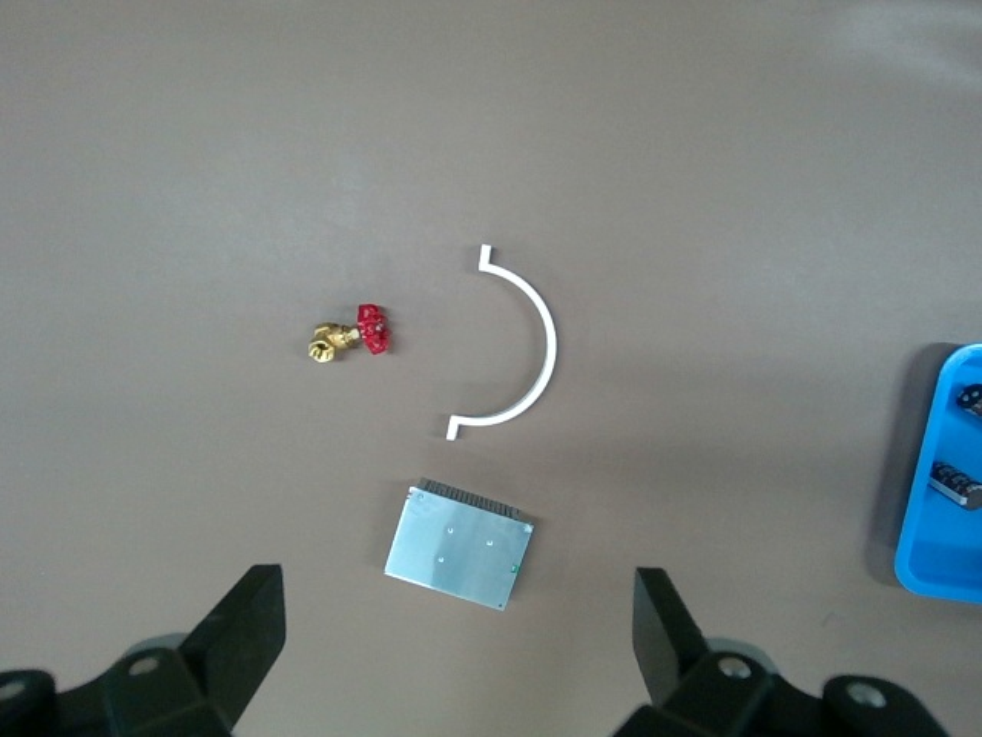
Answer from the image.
> Tell me the x, y and z of the red valve as seen from the camera, in inches, with x right, y down, z forward.
(-4.6, -1.8, 22.5)
> How many inches is the white curved plastic bracket from the camera along each axis? The axes are x right, y down, z forward; give signed x, y, z.
(-0.4, -4.2, 23.0)
